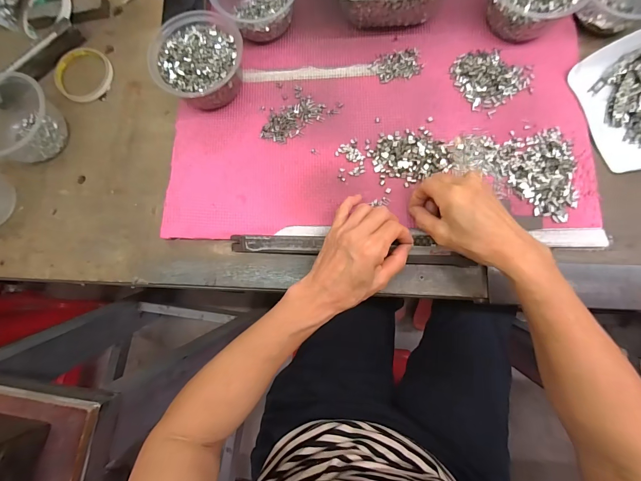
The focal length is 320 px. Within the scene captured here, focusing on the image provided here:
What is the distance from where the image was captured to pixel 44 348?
2.159 feet

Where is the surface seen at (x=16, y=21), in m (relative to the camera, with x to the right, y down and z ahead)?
(-0.472, -0.340, 0.499)

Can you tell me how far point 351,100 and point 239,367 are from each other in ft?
1.145

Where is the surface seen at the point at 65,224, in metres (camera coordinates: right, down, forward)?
(-0.344, -0.021, 0.433)

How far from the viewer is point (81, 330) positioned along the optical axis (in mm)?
750

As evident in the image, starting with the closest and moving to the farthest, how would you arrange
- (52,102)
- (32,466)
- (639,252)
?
(639,252), (32,466), (52,102)

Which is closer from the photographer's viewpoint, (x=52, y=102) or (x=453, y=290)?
(x=453, y=290)

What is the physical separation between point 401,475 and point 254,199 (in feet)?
1.191

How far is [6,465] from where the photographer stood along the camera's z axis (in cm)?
36.9

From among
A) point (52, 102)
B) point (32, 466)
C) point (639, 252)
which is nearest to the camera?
point (639, 252)

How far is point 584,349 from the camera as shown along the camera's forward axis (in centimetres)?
28.0

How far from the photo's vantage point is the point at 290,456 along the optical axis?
1.371ft

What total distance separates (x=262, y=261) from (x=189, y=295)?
2.415ft

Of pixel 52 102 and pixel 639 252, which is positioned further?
pixel 52 102

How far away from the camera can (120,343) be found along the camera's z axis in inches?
36.17

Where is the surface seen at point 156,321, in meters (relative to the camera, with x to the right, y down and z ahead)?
(-0.559, 0.274, 1.094)

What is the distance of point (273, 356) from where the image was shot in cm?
32.2

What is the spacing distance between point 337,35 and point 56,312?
1.127 m

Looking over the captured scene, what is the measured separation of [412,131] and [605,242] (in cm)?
25.1

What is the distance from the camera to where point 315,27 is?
0.450 m

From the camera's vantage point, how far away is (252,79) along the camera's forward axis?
1.439ft

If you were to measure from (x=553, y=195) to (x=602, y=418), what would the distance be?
0.228 meters

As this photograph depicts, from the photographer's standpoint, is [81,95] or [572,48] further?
[81,95]
